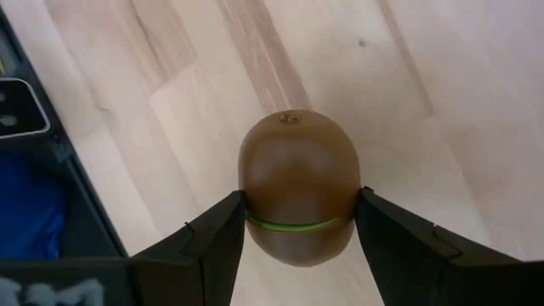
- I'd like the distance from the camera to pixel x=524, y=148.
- The depth is 10.8 cm.
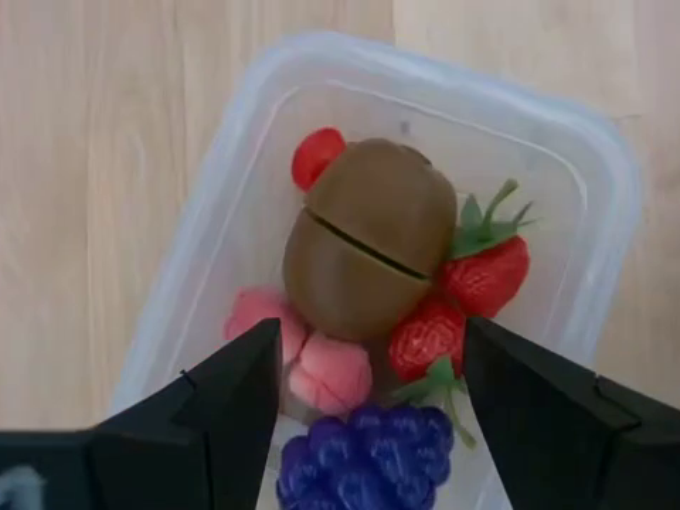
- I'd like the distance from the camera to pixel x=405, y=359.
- The depth is 15.0 cm.
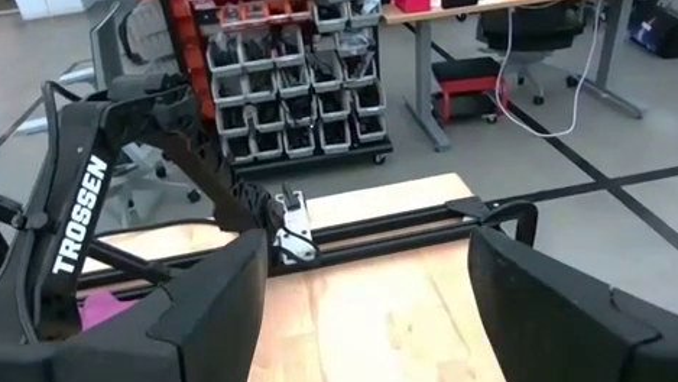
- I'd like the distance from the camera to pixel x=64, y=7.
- The depth is 528.7 cm.
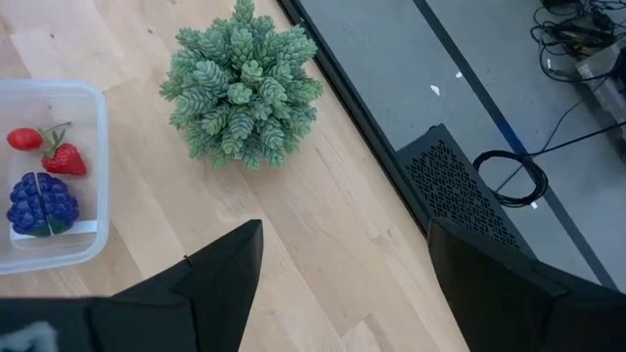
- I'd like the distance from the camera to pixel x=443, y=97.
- The depth is 151.6 cm.
